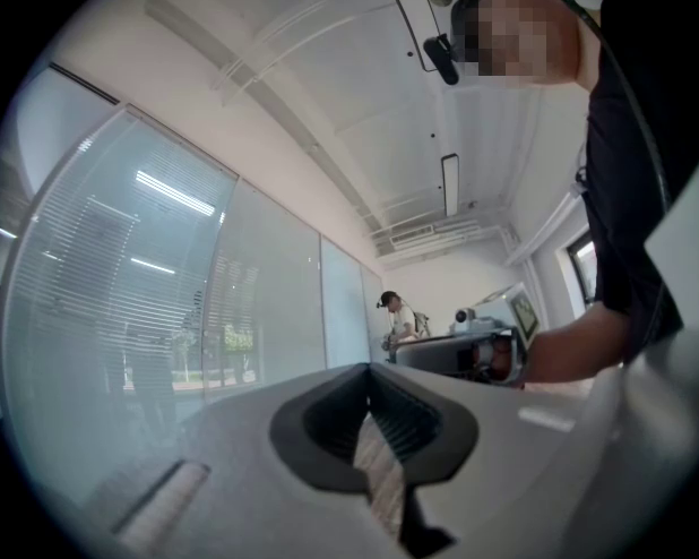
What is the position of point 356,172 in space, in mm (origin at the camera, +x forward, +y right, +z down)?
(2377, 100, -1648)

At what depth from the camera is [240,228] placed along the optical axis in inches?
41.64

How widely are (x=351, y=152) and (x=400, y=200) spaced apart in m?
1.295

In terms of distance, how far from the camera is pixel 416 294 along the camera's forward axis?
3392 mm

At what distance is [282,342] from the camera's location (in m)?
1.129

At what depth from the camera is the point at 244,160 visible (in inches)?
45.49

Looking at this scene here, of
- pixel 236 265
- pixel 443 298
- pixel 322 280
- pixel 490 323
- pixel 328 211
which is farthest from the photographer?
pixel 443 298

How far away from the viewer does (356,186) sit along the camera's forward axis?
2.584m

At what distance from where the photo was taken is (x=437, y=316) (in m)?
3.077

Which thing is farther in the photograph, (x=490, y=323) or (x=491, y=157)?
(x=491, y=157)

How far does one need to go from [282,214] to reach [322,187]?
1.138m

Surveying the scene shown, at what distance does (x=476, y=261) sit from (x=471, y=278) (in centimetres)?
38.8

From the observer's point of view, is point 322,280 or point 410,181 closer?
point 322,280

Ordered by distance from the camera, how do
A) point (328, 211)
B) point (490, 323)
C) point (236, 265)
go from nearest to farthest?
point (490, 323) → point (236, 265) → point (328, 211)

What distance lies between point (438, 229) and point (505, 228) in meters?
1.363

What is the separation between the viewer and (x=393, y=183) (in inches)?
102.36

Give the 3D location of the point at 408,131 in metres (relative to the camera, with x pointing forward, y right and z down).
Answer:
(1.790, 0.774, -1.992)

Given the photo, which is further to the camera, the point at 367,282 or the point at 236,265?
the point at 367,282

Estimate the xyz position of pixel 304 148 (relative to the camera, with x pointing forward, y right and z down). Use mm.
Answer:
(2022, -642, -1828)

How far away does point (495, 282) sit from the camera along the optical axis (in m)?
2.680

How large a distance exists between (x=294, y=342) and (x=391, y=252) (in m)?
2.879

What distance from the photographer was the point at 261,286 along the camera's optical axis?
111.9 centimetres

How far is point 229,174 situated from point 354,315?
6.317 feet
